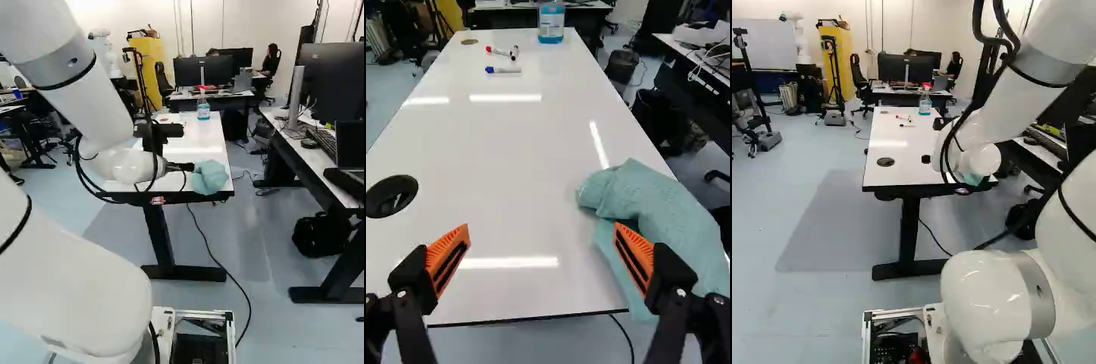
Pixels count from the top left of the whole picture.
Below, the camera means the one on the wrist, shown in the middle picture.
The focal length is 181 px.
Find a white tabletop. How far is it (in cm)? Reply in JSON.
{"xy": [501, 151], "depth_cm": 36.9}
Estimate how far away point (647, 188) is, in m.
0.251
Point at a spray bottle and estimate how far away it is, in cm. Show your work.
Pixel: (551, 23)
Endpoints: (538, 23), (564, 23)
Size in the image = 564 - 538 = 26 px
Real size ≈ 10.5 cm
Distance = focal length × real size / size in the image = 181 × 10.5 / 26 = 73.1 cm
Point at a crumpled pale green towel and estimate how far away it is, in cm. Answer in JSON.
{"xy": [662, 217], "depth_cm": 22.0}
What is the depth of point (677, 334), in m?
0.084
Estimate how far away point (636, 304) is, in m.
0.185
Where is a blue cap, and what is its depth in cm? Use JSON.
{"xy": [490, 69], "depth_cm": 59.6}
